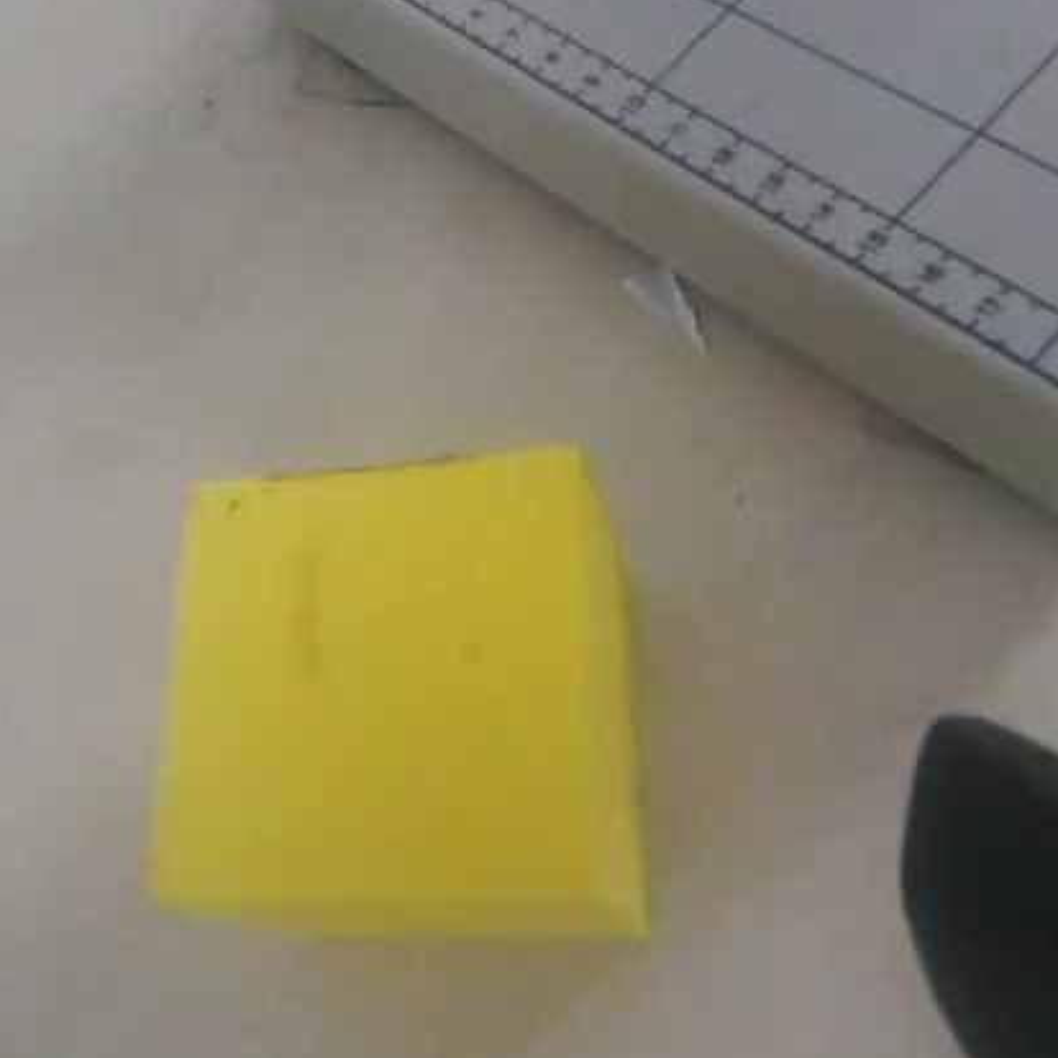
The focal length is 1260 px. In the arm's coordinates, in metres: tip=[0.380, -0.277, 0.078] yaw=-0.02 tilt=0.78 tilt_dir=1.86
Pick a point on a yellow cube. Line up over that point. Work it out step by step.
Yellow cube: pixel (393, 692)
Where the gripper would land: (508, 920)
Offset right in the picture ~ -0.014 m
Offset up in the picture ~ 0.029 m
Picture right, in the arm's axes = (cos(yaw), sin(yaw)) = (cos(-0.02), sin(-0.02)) = (1.000, -0.020)
Picture up, in the arm's axes = (-sin(yaw), cos(yaw)) = (0.020, 1.000)
Move = offset right * picture right + offset up * picture up = -0.014 * (1.000, -0.020) + 0.029 * (0.020, 1.000) = (-0.013, 0.029) m
Target = tip + move = (0.380, -0.277) + (-0.013, 0.029) = (0.367, -0.248) m
Distance to move = sqrt((-0.013)**2 + 0.029**2) = 0.032 m
Lined up before moving (within 0.02 m)? 0.032 >= 0.02, so no
